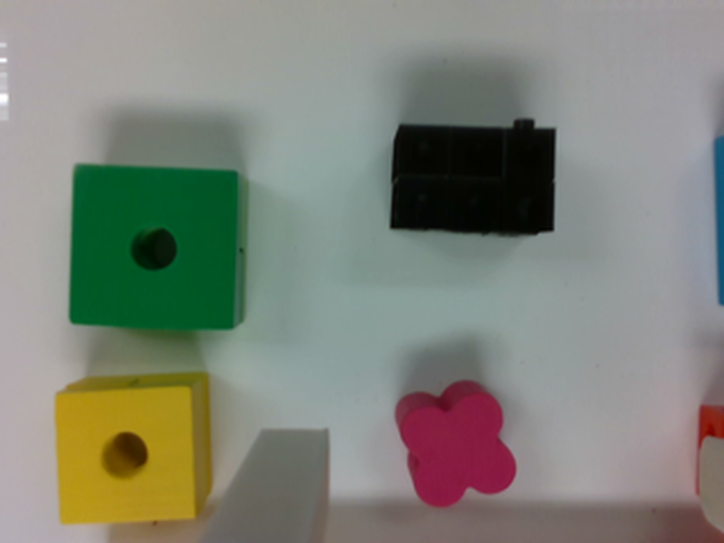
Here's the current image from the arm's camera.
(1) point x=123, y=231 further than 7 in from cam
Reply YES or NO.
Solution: YES
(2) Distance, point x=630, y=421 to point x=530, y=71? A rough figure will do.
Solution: My estimate is 6 in.
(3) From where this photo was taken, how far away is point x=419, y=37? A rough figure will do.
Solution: I'd estimate 11 in.
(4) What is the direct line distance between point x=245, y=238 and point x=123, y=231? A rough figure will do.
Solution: 2 in
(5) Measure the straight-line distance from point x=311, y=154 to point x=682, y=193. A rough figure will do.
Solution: That's roughly 6 in.
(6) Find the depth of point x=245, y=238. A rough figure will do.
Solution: 11 in, roughly.
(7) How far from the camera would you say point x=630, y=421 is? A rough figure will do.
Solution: Point x=630, y=421 sits about 12 in away.
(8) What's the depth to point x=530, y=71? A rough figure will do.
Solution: Looks like 11 in.
